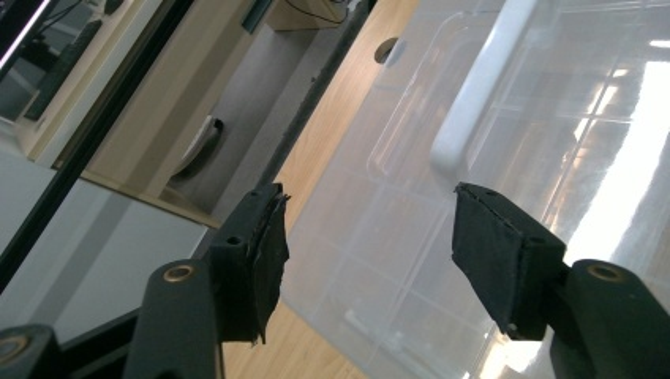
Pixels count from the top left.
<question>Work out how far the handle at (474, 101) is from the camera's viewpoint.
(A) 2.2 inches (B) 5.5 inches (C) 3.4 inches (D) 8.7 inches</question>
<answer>B</answer>
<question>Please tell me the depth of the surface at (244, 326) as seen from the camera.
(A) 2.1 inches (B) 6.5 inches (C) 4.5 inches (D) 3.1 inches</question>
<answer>D</answer>
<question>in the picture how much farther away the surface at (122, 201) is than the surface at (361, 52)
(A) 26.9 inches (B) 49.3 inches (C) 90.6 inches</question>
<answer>A</answer>
